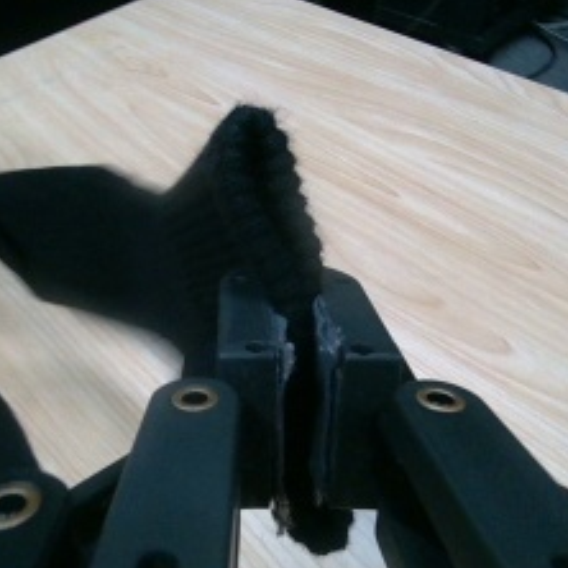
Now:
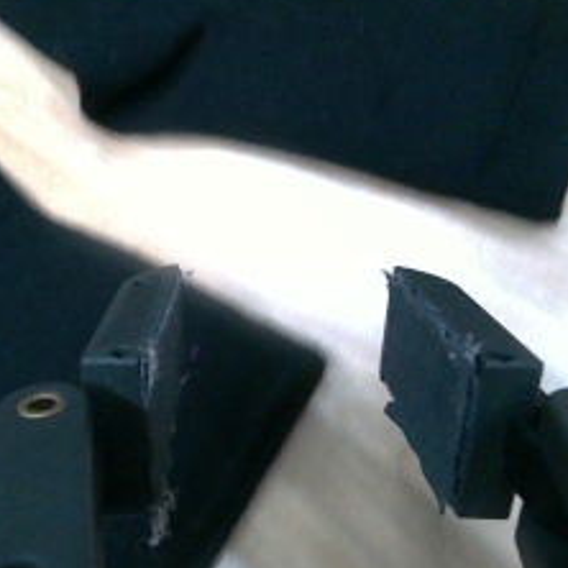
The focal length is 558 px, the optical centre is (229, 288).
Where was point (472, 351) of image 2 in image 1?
on the gripper
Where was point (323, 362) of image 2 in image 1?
out of view
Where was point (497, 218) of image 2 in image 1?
out of view
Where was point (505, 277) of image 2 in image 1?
out of view
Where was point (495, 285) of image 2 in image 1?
out of view
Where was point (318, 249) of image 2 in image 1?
out of view
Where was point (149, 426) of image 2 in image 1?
on the gripper
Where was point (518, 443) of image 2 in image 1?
on the gripper
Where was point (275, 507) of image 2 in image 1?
out of view
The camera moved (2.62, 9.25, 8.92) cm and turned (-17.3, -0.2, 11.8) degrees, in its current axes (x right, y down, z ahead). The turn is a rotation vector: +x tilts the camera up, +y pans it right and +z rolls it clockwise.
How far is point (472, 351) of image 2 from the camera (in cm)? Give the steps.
In image 1: it moves with the camera, so can't triangulate
Estimated depth ≈ 7.2 cm
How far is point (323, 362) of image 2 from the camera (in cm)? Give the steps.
In image 1: out of view, so can't triangulate
Estimated depth ≈ 12.8 cm
